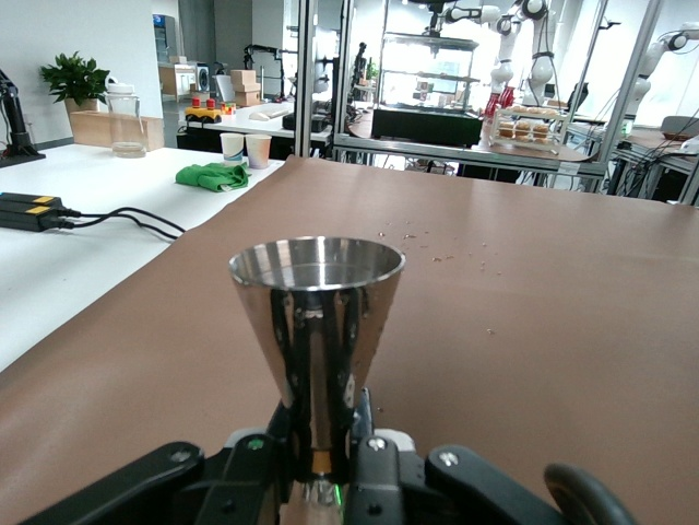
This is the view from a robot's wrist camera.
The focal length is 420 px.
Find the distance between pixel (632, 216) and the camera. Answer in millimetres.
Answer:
Around 1067mm.
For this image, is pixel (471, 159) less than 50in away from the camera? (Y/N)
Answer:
N.
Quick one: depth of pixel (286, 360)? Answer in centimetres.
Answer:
Around 10.7cm.
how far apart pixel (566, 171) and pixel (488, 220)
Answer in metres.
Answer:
Around 1.122m.
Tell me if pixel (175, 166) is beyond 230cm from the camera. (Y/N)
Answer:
N.
